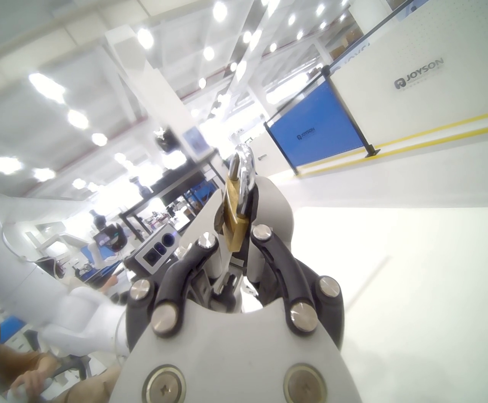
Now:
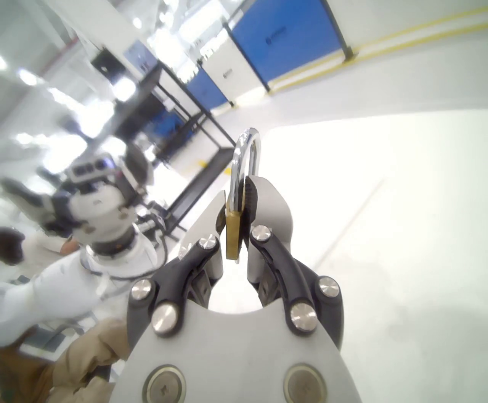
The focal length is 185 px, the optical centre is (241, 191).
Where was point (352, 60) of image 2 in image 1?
[374, 155]
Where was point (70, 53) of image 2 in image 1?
[138, 127]
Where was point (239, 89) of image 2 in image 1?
[271, 170]
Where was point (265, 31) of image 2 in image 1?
[296, 129]
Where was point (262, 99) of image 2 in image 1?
[290, 180]
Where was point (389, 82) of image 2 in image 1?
[408, 176]
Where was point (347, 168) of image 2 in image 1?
[365, 248]
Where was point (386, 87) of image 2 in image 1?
[406, 180]
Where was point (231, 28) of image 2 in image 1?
[269, 125]
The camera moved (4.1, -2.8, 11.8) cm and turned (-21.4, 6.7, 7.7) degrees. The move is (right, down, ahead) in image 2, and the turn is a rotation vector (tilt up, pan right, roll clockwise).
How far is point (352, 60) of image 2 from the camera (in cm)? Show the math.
Same point in image 1: (374, 155)
Lens distortion: too large to triangulate
Estimated depth ≈ 176.2 cm
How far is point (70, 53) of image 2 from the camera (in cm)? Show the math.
Same point in image 1: (138, 127)
Lens distortion: too large to triangulate
Estimated depth ≈ 344.8 cm
